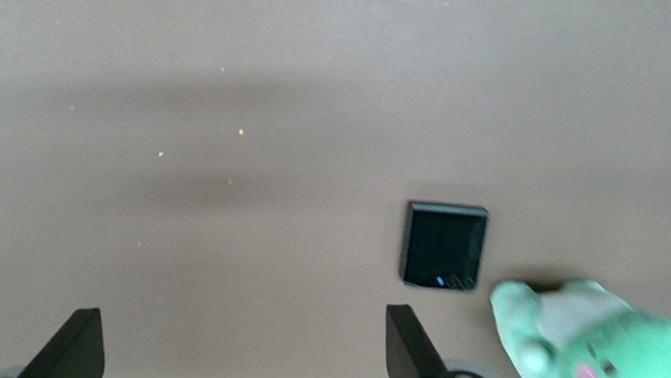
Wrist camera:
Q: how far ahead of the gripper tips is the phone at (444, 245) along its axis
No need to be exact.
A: approximately 281 millimetres
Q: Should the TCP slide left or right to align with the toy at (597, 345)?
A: right
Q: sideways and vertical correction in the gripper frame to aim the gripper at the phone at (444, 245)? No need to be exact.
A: 172 millimetres right, 73 millimetres down
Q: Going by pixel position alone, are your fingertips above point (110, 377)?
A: yes
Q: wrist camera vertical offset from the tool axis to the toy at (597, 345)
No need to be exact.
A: 100 millimetres down
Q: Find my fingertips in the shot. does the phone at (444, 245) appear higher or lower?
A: higher
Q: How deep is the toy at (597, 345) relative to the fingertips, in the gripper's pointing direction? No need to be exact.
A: approximately 152 millimetres
